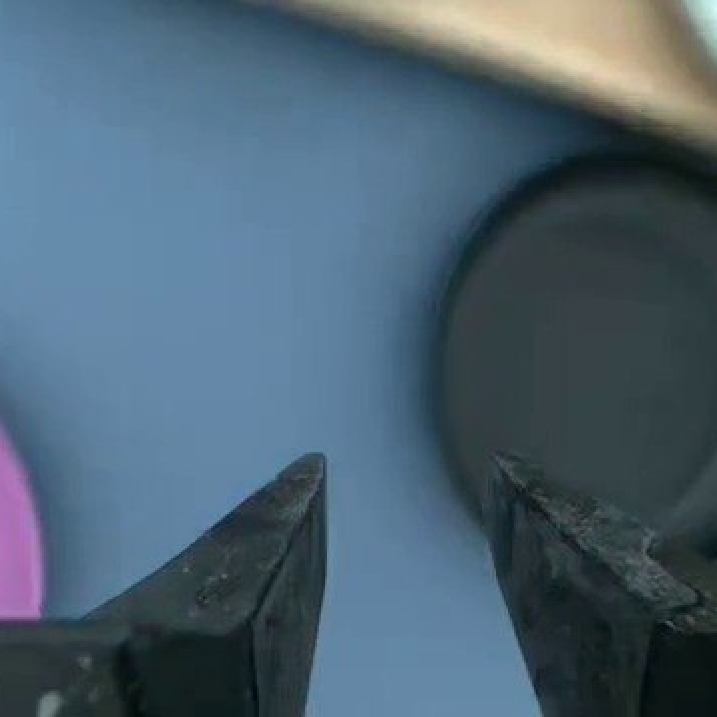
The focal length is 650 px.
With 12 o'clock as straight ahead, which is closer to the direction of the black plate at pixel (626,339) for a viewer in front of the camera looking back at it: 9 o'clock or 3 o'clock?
9 o'clock.
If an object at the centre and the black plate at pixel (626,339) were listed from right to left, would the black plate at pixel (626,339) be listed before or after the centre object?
Before.
